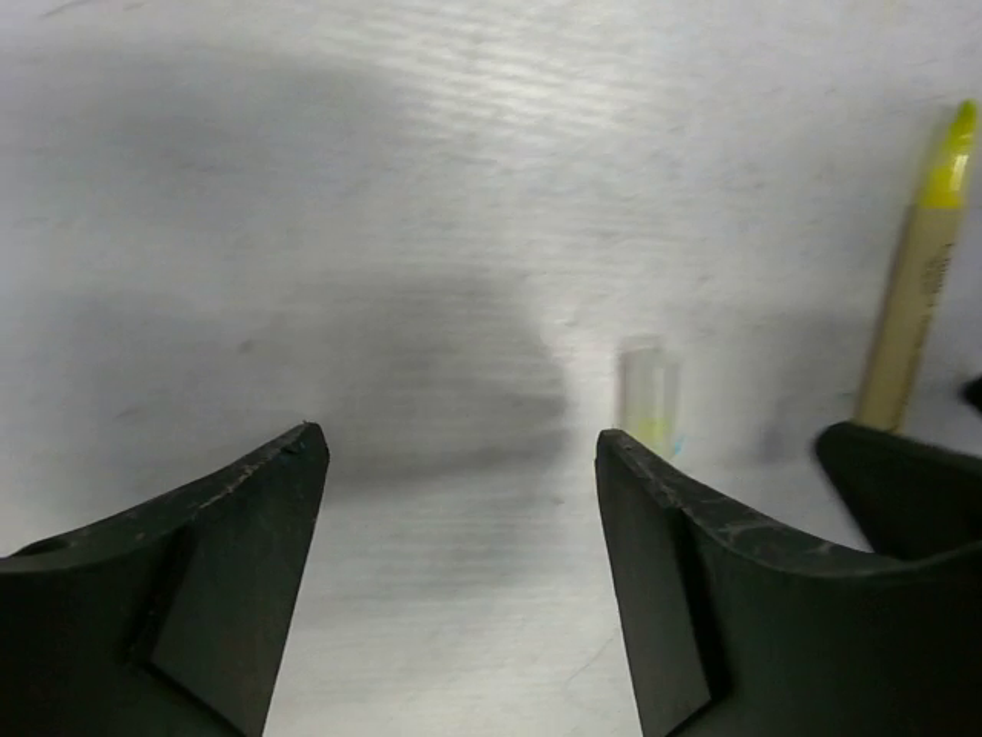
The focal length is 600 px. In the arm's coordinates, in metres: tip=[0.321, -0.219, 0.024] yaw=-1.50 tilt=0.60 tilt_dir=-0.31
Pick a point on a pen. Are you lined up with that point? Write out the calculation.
Pen: at (915, 284)
Going straight down, the gripper lands at: (449, 423)
Error right in the picture ≈ 0.130 m
Error up in the picture ≈ 0.034 m
Picture right, in the arm's axes = (cos(yaw), sin(yaw)) = (cos(-1.50), sin(-1.50)) = (0.071, -0.997)
Picture up, in the arm's axes = (-sin(yaw), cos(yaw)) = (0.997, 0.071)
Move = error right × picture right + error up × picture up = 0.130 × (0.071, -0.997) + 0.034 × (0.997, 0.071) = (0.043, -0.127) m
New position = tip + move = (0.321, -0.219) + (0.043, -0.127) = (0.364, -0.346) m
Distance to move = √(0.043² + (-0.127)²) = 0.134 m
Lined up (within 0.02 m)? 0.134 ≥ 0.02, so no
